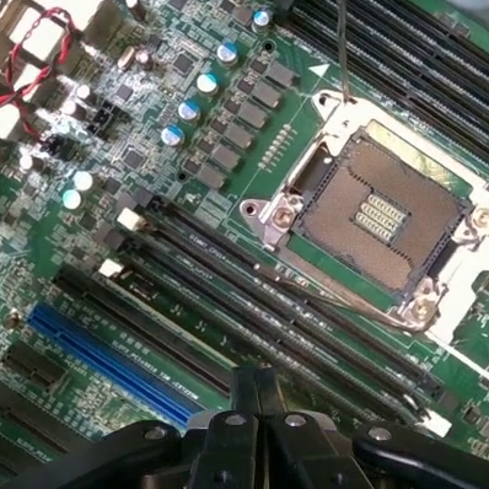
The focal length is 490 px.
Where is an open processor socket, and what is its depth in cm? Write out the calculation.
Pixel: (379, 213)
Edges: (332, 293), (434, 143)
Size in the image = √((434 - 332)² + (293 - 143)²) = 181 px
Actual size ≈ 7.8 cm
Depth = focal length · actual size / size in the image = 490 · 7.8 / 181 = 21.1 cm
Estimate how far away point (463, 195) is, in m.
0.206
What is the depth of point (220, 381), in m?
0.208
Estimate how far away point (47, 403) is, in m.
0.213
